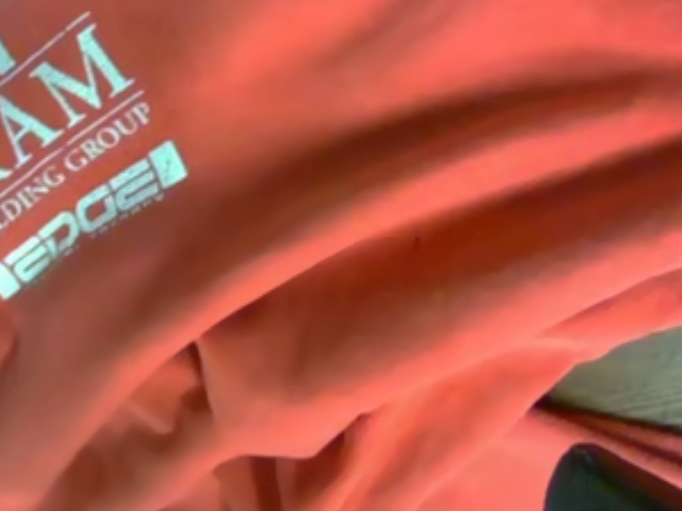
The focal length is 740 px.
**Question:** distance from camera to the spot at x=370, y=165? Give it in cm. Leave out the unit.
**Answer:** 23.1

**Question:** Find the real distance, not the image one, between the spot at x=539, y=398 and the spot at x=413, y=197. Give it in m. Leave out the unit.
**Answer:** 0.078

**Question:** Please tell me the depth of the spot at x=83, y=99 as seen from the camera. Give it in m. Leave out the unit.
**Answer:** 0.237

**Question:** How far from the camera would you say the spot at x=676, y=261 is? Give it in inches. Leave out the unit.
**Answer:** 8.4

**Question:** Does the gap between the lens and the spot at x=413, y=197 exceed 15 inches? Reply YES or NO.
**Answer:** NO

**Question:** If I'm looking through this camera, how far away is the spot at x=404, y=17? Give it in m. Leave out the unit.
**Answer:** 0.222

